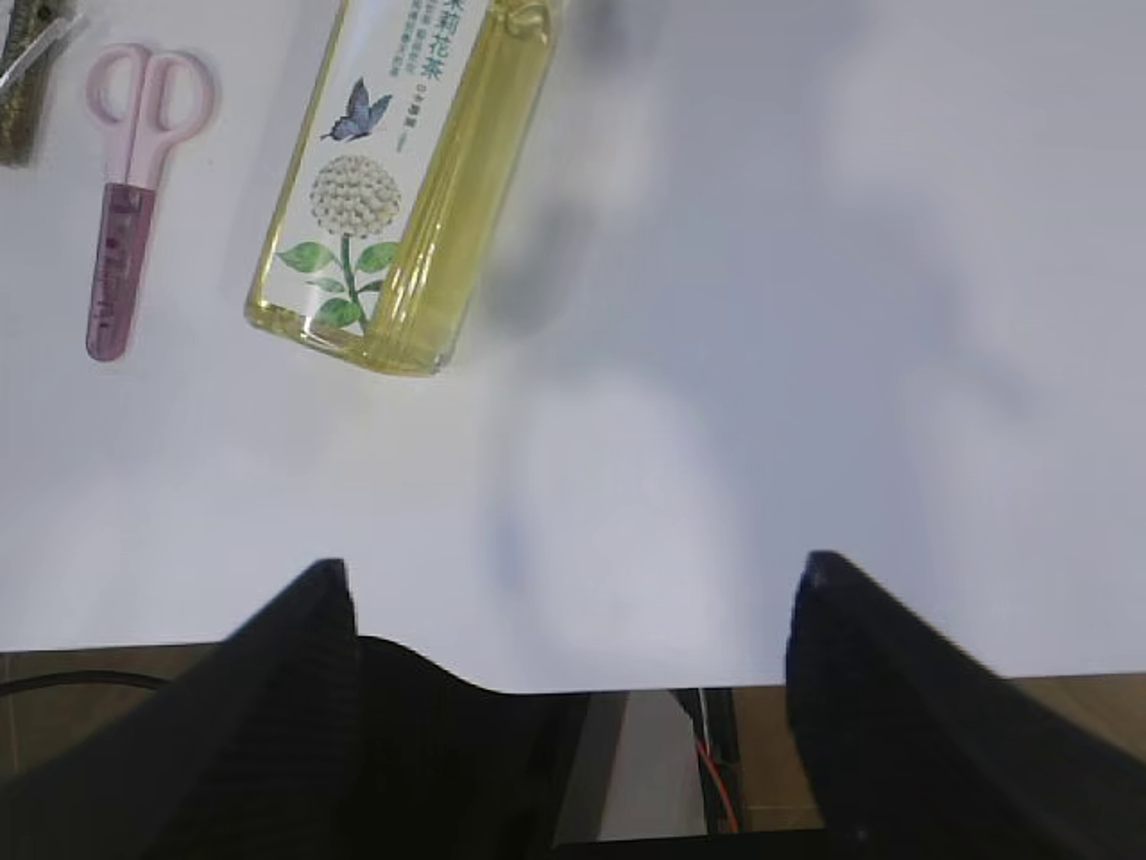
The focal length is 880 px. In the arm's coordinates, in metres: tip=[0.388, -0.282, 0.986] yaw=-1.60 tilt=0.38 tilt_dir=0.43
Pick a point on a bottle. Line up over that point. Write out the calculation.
Bottle: pixel (427, 85)
Where the gripper would land: (654, 421)
Error right in the image: about -0.066 m
Error up in the image: about 0.108 m
Image right, in the arm's axes = (cos(yaw), sin(yaw)) = (cos(-1.60), sin(-1.60)) = (-0.029, -1.000)
Image up, in the arm's axes = (-sin(yaw), cos(yaw)) = (1.000, -0.029)
Move = error right * image right + error up * image up = -0.066 * (-0.029, -1.000) + 0.108 * (1.000, -0.029) = (0.110, 0.063) m
New position = tip + move = (0.388, -0.282) + (0.110, 0.063) = (0.498, -0.219) m
Distance to move = sqrt(0.110^2 + 0.063^2) = 0.127 m
Lined up before the move (within 0.02 m)? 0.127 >= 0.02, so no
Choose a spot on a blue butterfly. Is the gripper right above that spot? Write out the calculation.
Blue butterfly: pixel (364, 115)
Where the gripper would land: (654, 421)
Error right in the image: about -0.086 m
Error up in the image: about 0.100 m
Image right, in the arm's axes = (cos(yaw), sin(yaw)) = (cos(-1.60), sin(-1.60)) = (-0.029, -1.000)
Image up, in the arm's axes = (-sin(yaw), cos(yaw)) = (1.000, -0.029)
Move = error right * image right + error up * image up = -0.086 * (-0.029, -1.000) + 0.100 * (1.000, -0.029) = (0.102, 0.083) m
New position = tip + move = (0.388, -0.282) + (0.102, 0.083) = (0.490, -0.199) m
Distance to move = sqrt(0.102^2 + 0.083^2) = 0.132 m
Lined up (within 0.02 m)? 0.132 >= 0.02, so no
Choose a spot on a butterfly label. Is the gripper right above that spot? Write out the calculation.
Butterfly label: pixel (400, 58)
Where the gripper would land: (654, 421)
Error right in the image: about -0.074 m
Error up in the image: about 0.116 m
Image right, in the arm's axes = (cos(yaw), sin(yaw)) = (cos(-1.60), sin(-1.60)) = (-0.029, -1.000)
Image up, in the arm's axes = (-sin(yaw), cos(yaw)) = (1.000, -0.029)
Move = error right * image right + error up * image up = -0.074 * (-0.029, -1.000) + 0.116 * (1.000, -0.029) = (0.118, 0.071) m
New position = tip + move = (0.388, -0.282) + (0.118, 0.071) = (0.506, -0.211) m
Distance to move = sqrt(0.118^2 + 0.071^2) = 0.138 m
Lined up (within 0.02 m)? 0.138 >= 0.02, so no
